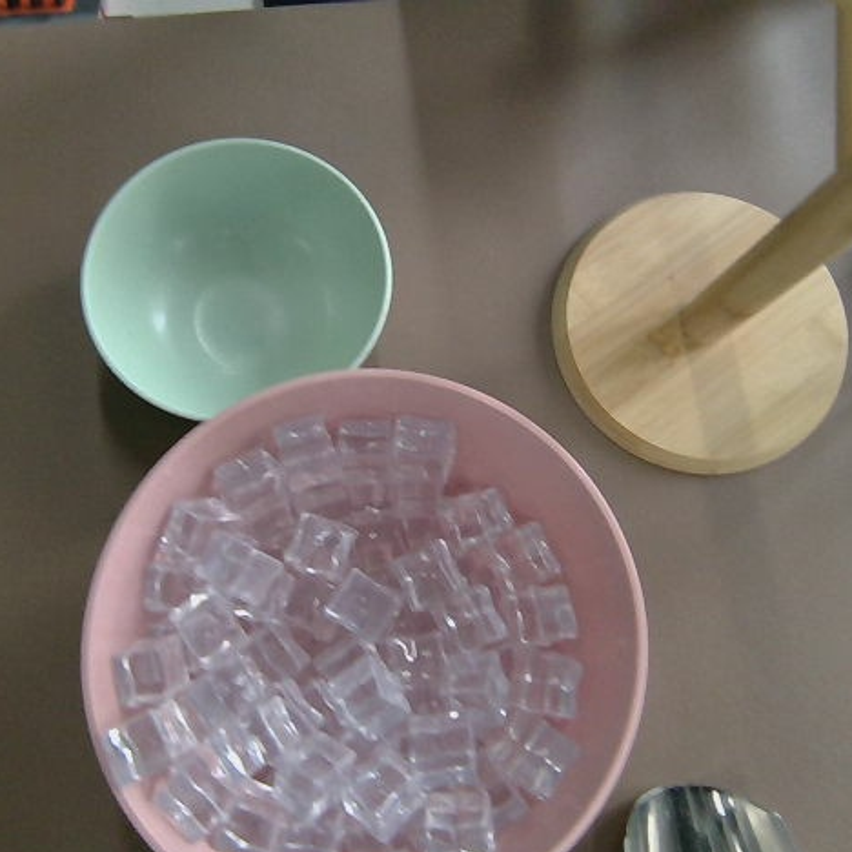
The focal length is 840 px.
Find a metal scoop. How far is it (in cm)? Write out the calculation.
Location: (685, 829)
Edges: (627, 830), (787, 830)
Span in the image = 787 - 627 = 160 px
Actual span ≈ 7.3 cm
Depth = focal length × actual span / span in the image = 840 × 7.3 / 160 = 38.3 cm
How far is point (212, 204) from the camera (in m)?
0.412
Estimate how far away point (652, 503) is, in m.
0.412
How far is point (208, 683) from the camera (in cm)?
32.1
